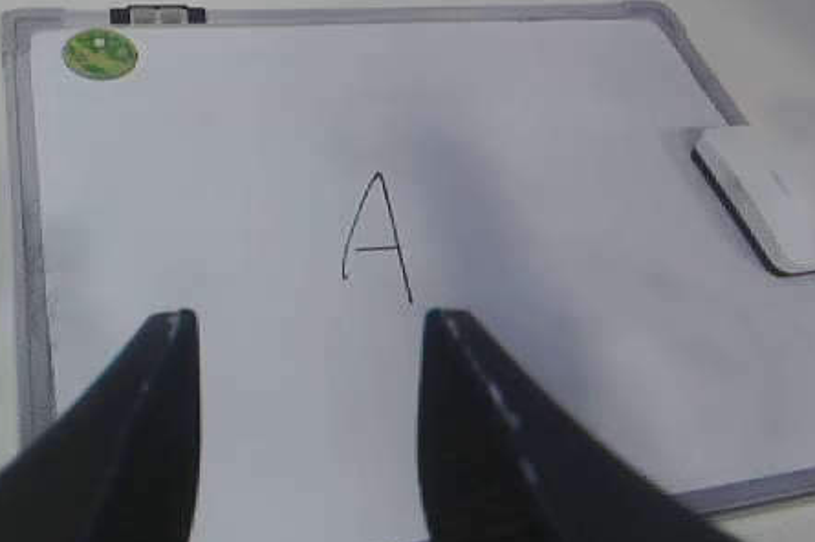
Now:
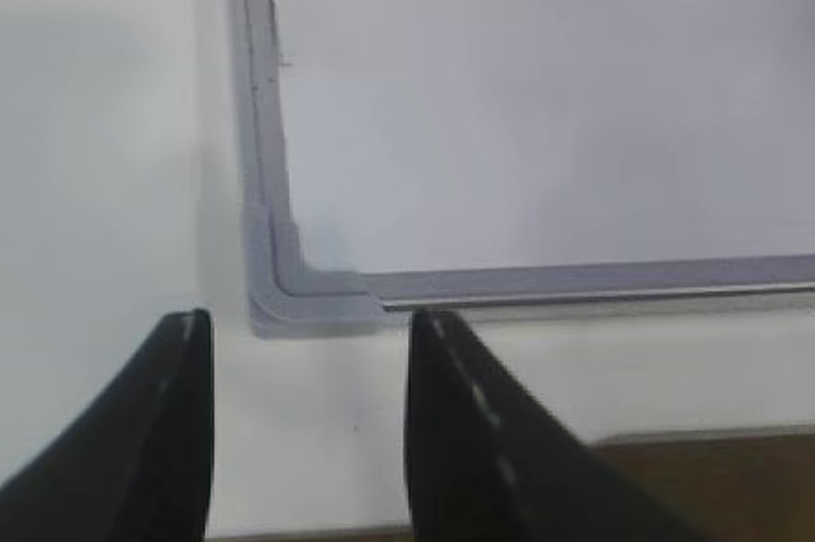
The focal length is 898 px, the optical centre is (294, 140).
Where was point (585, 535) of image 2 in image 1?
on the gripper
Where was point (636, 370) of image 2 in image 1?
out of view
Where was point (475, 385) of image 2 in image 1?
on the gripper
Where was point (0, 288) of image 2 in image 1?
out of view
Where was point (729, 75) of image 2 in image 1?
[394, 400]
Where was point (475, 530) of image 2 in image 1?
on the gripper
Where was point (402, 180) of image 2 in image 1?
hidden
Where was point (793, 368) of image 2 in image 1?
out of view
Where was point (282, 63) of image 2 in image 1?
hidden
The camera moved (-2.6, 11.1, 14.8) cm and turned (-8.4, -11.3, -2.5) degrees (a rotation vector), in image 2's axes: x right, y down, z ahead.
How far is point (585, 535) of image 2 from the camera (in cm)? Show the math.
Match in image 1: it moves with the camera, so can't triangulate
Depth ≈ 7.0 cm
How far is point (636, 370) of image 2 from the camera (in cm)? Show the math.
Match in image 1: out of view, so can't triangulate
Depth ≈ 33.3 cm
